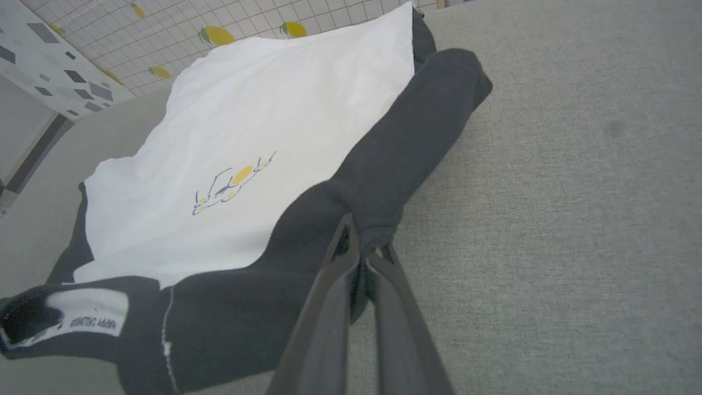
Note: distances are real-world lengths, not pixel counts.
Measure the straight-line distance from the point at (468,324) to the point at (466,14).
31.4 cm

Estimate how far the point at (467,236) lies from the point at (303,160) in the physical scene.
14.8 cm

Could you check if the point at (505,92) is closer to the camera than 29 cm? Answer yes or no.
Yes

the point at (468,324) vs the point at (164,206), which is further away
The point at (164,206)

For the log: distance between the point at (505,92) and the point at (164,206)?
33.3 cm

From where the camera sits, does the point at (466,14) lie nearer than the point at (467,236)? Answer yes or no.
No

